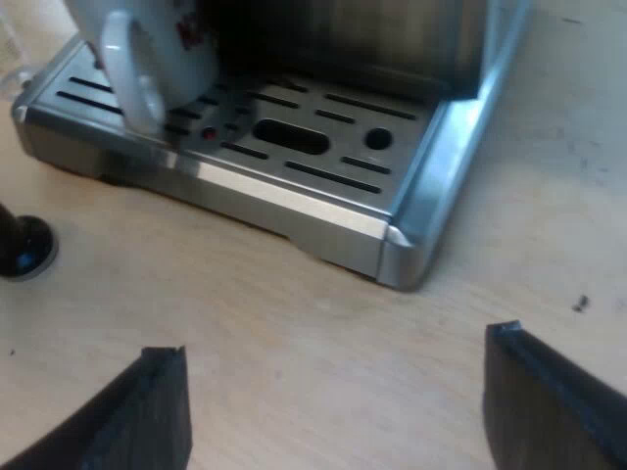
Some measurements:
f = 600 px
I'd like the distance from the camera to pixel [490, 197]. (Unit: cm) Reply in plain English.
Answer:
Close to 42.3 centimetres.
Determine the distance from the mug @ [147, 49] to pixel [428, 244]. (Unit: cm) Reply in plain English.
Answer:
Approximately 21.0 centimetres.
need distance pixel [584, 66] to pixel [46, 447]
(Unit: cm) Reply in plain English.
Answer:
49.9 centimetres or so.
What's the distance to pixel [46, 447] from the camera position (cm)? Reply in plain English.
Answer:
Looks like 7.5 centimetres.
How far is pixel [428, 244] from me, looking through this camera (cm)? Reply in plain English.
Answer:
Estimated at 36.6 centimetres.
